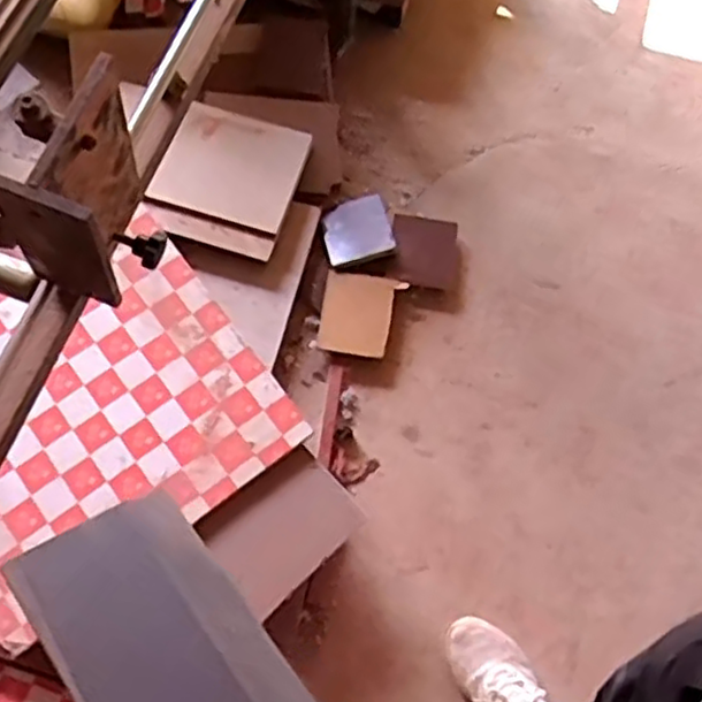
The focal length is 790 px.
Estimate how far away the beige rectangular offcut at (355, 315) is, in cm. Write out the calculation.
Endpoints: (366, 274), (352, 356)
Actual span ≈ 15.3 cm
Apparent span = √((366 - 352)² + (356 - 274)²) = 83 px
Distance from the camera = focal length · actual span / apparent span = 790 · 15.3 / 83 = 145.6 cm
